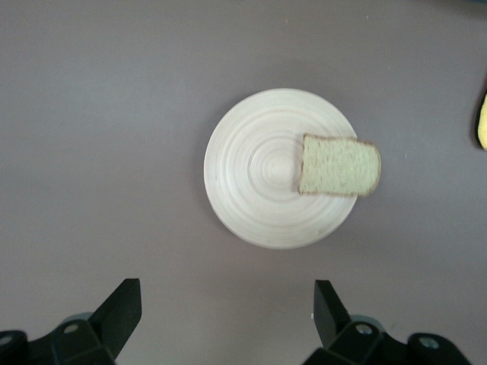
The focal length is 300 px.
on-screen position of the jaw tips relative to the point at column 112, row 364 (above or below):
above
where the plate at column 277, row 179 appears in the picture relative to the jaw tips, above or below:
above
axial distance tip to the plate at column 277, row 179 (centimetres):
43.1
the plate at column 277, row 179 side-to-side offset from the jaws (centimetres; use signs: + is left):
-7.2
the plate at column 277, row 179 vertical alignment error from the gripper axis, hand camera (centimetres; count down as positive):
-3.7
